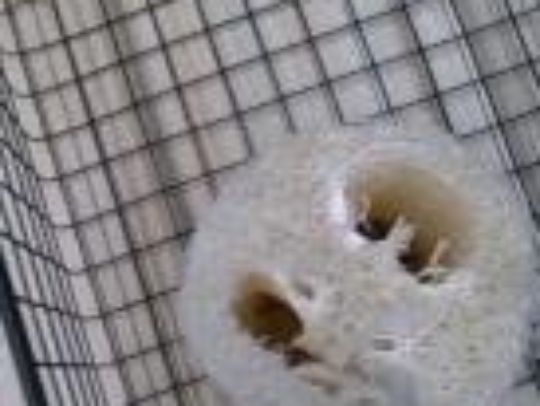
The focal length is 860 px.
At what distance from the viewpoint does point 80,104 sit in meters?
0.241

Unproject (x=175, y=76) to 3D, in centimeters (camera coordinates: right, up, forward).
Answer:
(-2.7, 3.5, 24.2)

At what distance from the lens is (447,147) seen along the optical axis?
0.159 meters

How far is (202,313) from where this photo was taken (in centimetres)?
15.1

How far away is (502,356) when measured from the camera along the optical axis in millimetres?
146

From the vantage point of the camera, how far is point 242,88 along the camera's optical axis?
24.3 centimetres

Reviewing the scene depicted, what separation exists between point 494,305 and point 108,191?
122mm

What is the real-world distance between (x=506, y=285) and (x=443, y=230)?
14 millimetres

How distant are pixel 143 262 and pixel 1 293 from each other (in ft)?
0.278

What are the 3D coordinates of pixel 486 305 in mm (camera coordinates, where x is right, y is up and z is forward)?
(35, -17, 148)

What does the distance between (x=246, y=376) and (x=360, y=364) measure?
19 mm

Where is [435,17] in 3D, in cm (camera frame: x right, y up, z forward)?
(4.3, 4.9, 24.8)

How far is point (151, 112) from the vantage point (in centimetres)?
24.1

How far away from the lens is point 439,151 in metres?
0.158

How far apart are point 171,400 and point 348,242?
93 mm

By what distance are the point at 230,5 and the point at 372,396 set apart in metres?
0.138

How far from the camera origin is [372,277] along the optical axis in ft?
0.501

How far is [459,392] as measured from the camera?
0.144 metres
